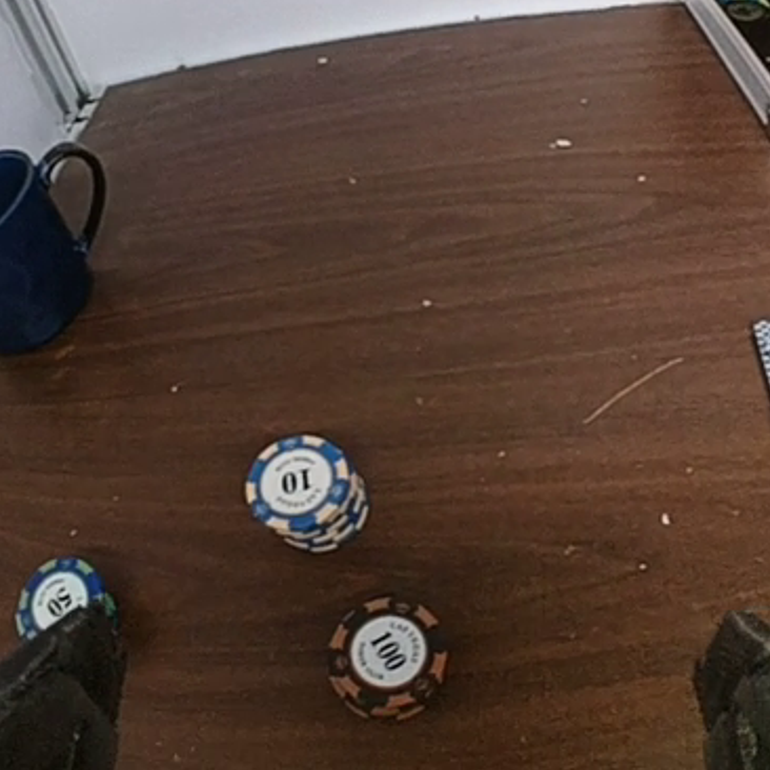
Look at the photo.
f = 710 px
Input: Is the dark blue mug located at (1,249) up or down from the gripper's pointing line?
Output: down
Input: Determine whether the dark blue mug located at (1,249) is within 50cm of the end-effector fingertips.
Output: yes
